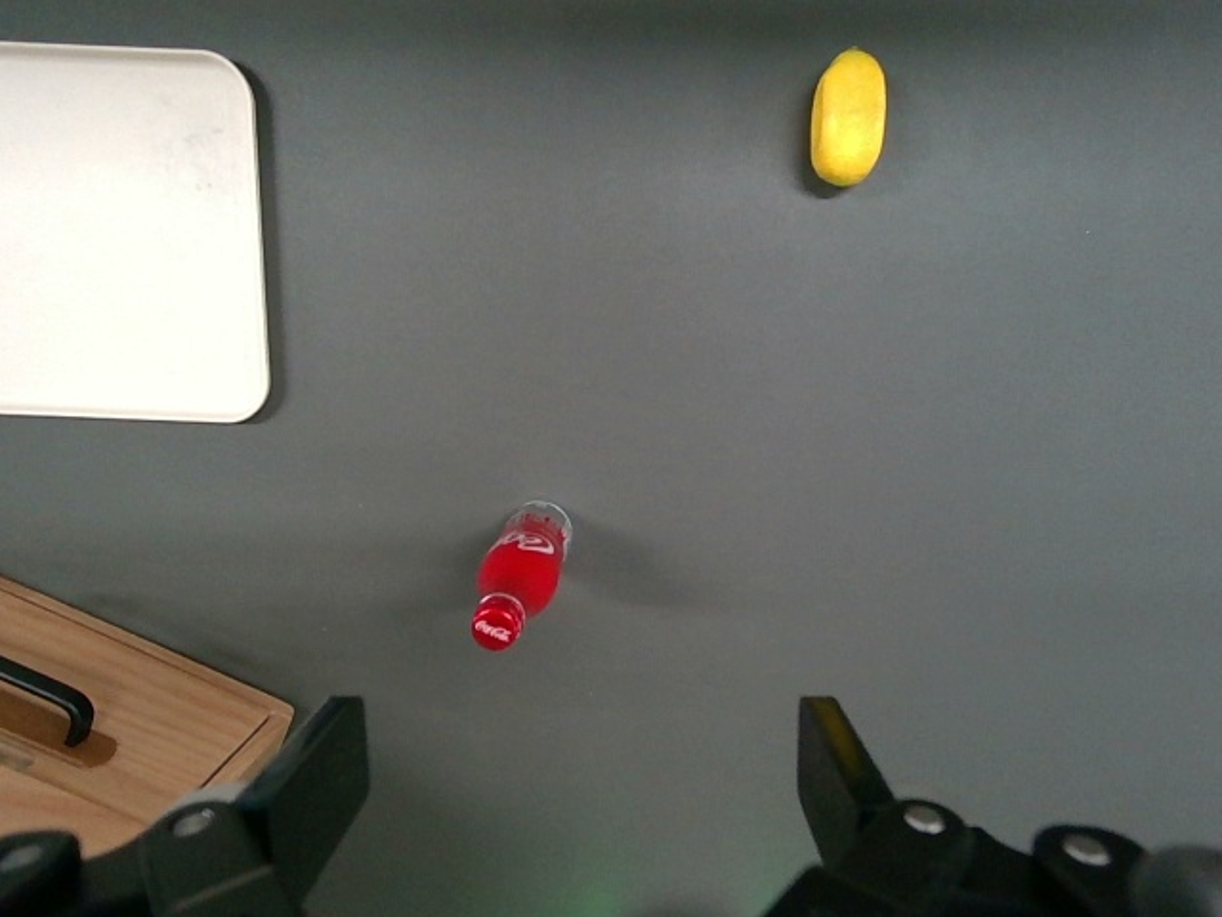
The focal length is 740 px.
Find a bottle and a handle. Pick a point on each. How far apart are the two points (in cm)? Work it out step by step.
Bottle: at (520, 572), depth: about 47.0 cm
Handle: at (14, 673), depth: about 50.5 cm
Gap across the image: about 36.4 cm
Depth gap = 50.5 - 47.0 = 3.5 cm
Distance = sqrt(gap across the image^2 + depth gap^2) = sqrt(36.4^2 + 3.5^2) = 36.6 cm
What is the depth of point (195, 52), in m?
0.531
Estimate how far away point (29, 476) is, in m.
0.596
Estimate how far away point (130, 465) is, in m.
0.594
